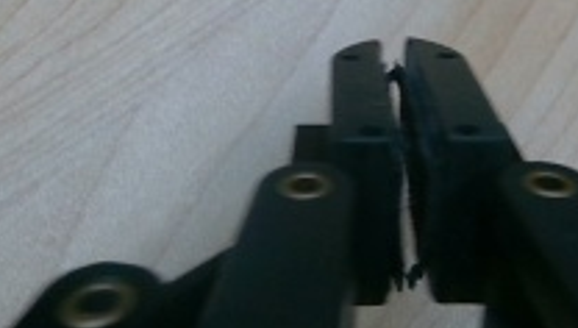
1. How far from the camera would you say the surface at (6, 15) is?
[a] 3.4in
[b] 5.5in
[b]
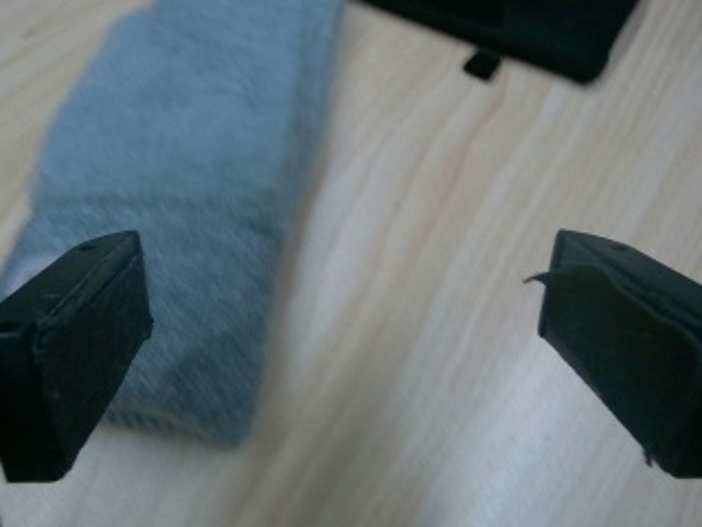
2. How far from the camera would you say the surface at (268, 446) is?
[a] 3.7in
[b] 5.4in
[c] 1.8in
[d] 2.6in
[b]
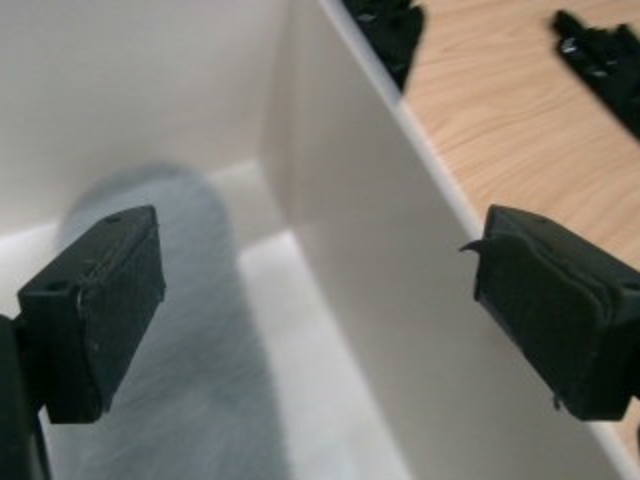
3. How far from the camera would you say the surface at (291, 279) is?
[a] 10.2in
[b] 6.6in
[a]
